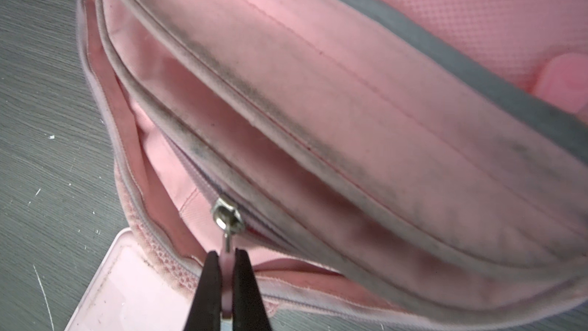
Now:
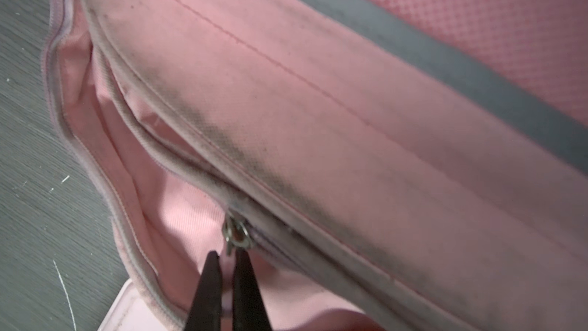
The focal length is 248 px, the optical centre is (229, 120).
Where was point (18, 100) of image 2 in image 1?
[5, 138]
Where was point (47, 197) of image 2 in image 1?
[26, 210]
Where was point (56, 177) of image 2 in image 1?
[32, 192]
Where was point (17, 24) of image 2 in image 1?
[3, 85]
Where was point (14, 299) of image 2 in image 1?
[6, 310]
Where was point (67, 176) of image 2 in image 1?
[39, 189]
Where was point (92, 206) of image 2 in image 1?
[57, 210]
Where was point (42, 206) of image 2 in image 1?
[23, 218]
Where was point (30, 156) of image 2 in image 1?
[14, 179]
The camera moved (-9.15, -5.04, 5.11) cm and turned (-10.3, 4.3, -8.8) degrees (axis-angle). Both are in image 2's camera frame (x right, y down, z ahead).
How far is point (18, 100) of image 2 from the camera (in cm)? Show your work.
Match in image 1: (5, 138)
Lens distortion: small
Corrected for the turn = (5, 138) rotated by (10.3, -4.3, 8.8) degrees = (-32, 54)
Shift in x = -32 - 18 = -50 px
Pixels from centre = -32 - 229 = -261 px
Depth = (focal length * move right - pixels from centre * move ahead) / shift = (248 * (-9.15) - (-261) * 5.11) / (-50) = (-2269.2 - (-1333.71)) / (-50) = -935.49 / (-50) = 18.7 cm
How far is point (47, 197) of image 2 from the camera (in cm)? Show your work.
Match in image 1: (26, 210)
Lens distortion: small
Corrected for the turn = (26, 210) rotated by (10.3, -4.3, 8.8) degrees = (-7, 133)
Shift in y = 133 - 197 = -64 px
Pixels from centre = 133 - 120 = 13 px
Depth = (focal length * move down - pixels from centre * move ahead) / shift = (248 * (-5.04) - 13 * 5.11) / (-64) = (-1249.92 - 66.43) / (-64) = -1316.35 / (-64) = 20.6 cm
